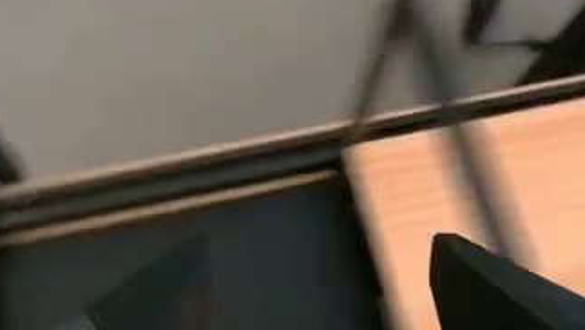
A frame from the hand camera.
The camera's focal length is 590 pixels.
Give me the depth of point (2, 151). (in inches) 12.7
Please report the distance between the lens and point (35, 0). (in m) 1.367
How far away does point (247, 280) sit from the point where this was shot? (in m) 0.331
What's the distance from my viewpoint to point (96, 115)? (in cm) 127.9
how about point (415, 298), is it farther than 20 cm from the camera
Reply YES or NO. YES.
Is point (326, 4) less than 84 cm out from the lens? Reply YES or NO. NO.
